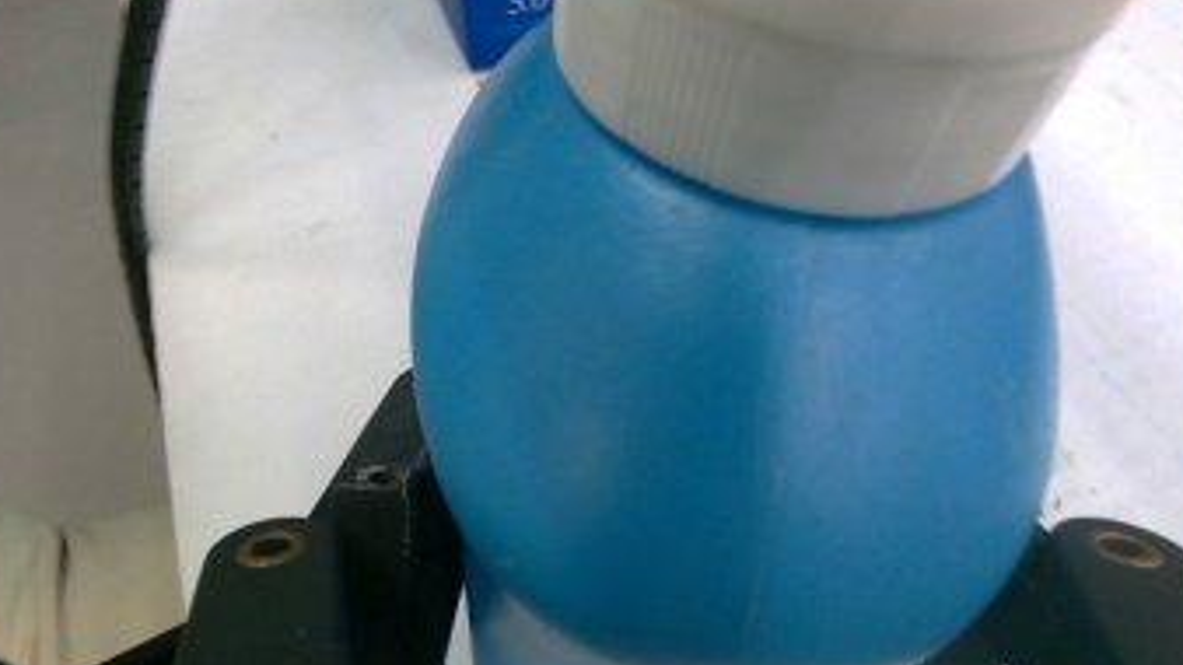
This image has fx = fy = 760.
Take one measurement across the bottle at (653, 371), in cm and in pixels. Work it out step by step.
True span: about 5.4 cm
Edges: (418, 371), (1055, 371)
Span in the image = 1055 - 418 = 637 px
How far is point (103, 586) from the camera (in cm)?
32.4
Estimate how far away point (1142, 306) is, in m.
0.27
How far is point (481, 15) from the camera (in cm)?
31.2
